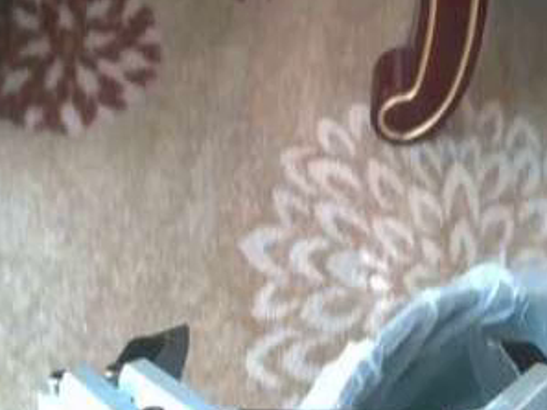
From the viewpoint of this photo, point (21, 24) is 77.0 cm away.
Looking through the camera, point (343, 151) is about 72.1 cm away.
The extra depth of point (69, 0) over point (35, 138) is 10.8 cm.
From the lens, point (240, 296) is about 62.3 cm away.
Relative to the camera, point (400, 280) sits at a depth of 64.7 cm.
Going straight from point (35, 138) to point (21, 24) covers 15.1 cm.
The depth of point (188, 186) is 68.0 cm.
